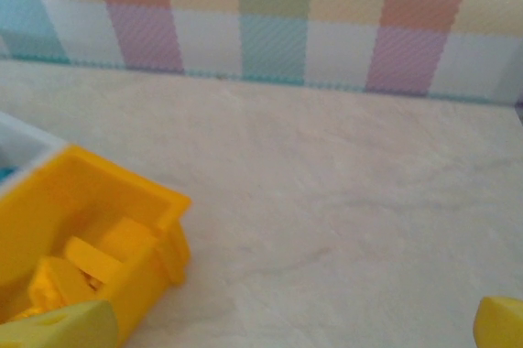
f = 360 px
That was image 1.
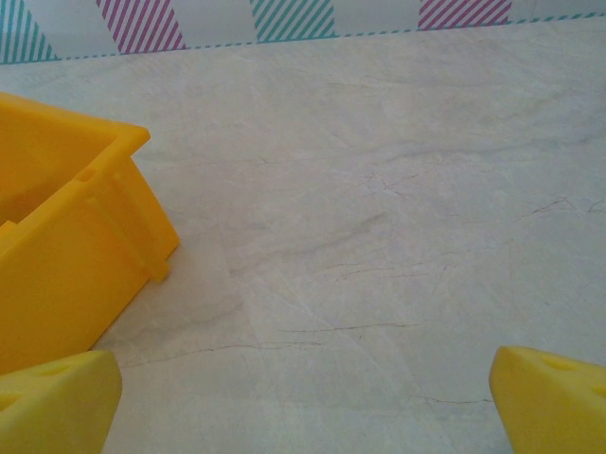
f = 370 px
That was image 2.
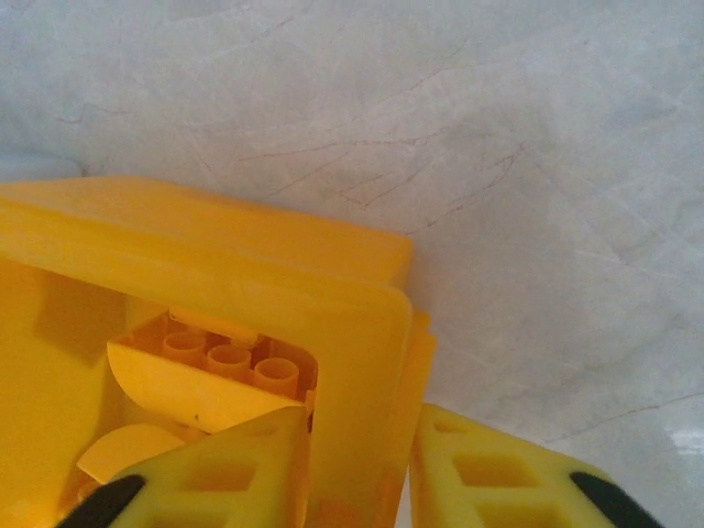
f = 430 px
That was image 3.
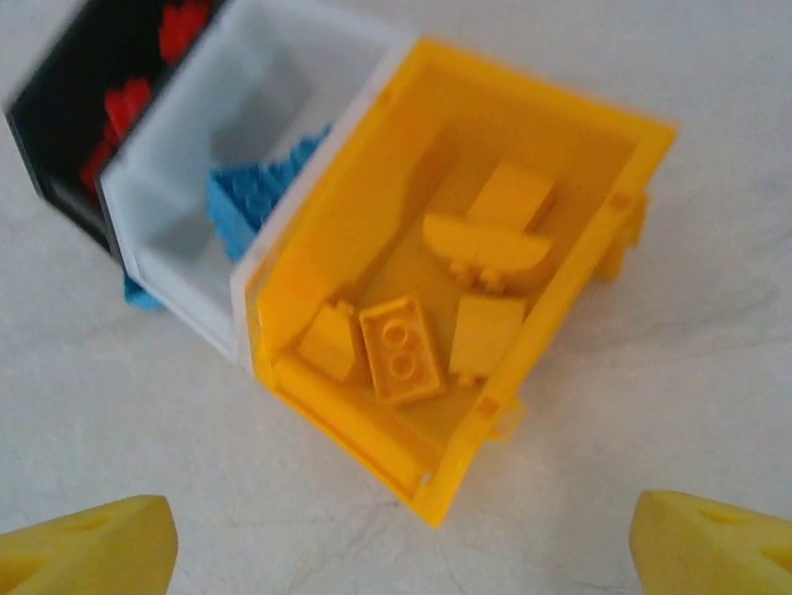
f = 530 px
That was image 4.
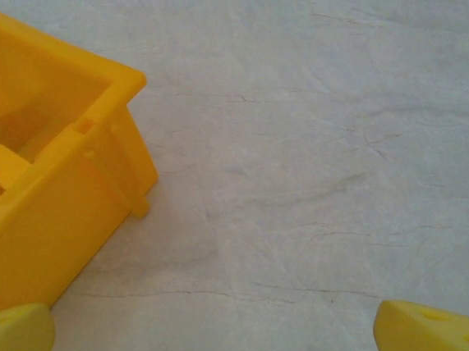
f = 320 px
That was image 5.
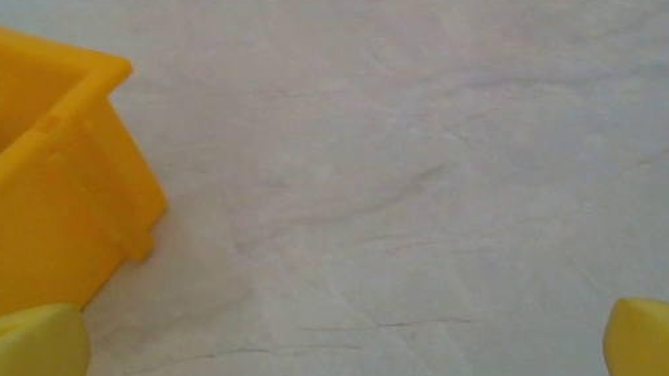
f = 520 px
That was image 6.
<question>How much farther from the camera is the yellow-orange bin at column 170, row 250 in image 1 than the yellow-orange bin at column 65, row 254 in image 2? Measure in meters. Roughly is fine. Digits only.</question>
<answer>0.11</answer>
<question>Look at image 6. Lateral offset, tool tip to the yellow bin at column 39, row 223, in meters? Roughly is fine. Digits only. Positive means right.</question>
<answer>-0.10</answer>
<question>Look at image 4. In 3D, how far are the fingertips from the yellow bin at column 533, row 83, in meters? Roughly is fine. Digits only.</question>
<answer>0.19</answer>
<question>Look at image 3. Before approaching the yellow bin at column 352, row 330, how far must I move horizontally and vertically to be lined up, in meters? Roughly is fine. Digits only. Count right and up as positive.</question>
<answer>0.00, 0.03</answer>
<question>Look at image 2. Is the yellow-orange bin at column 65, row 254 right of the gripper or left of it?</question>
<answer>left</answer>
